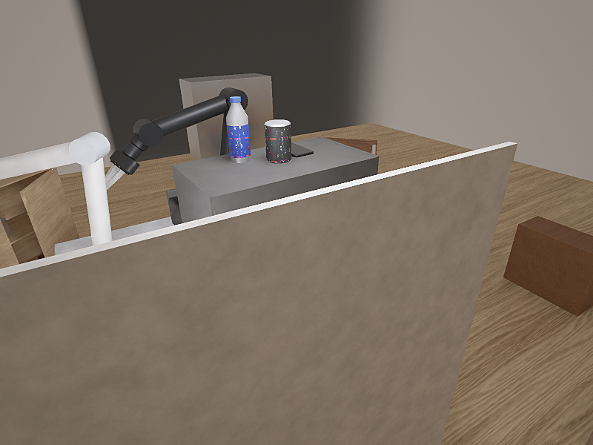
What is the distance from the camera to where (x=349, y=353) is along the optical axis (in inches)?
33.11

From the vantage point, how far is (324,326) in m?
0.757

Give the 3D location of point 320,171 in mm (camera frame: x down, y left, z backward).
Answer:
(-137, -65, -1002)

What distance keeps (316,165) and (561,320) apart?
2106 millimetres

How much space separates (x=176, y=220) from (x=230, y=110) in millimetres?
507

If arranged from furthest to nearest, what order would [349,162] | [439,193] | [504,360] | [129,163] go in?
[504,360] → [129,163] → [349,162] → [439,193]

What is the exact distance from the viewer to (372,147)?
2.812 metres

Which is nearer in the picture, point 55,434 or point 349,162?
point 55,434

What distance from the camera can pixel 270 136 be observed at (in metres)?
1.029

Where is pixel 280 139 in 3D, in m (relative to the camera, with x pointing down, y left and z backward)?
(-0.229, 0.044, -1.029)

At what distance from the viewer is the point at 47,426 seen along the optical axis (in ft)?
1.719

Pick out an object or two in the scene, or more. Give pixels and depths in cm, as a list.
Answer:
- can (278,141): 103.0 cm
- bottle (238,132): 103.4 cm

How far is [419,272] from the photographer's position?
86.2 cm

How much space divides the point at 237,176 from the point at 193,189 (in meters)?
0.119

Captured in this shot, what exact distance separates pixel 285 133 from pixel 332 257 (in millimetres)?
469

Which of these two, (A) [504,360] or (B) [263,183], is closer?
(B) [263,183]

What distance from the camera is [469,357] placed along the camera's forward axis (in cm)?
201.8

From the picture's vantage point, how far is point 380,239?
29.25 inches
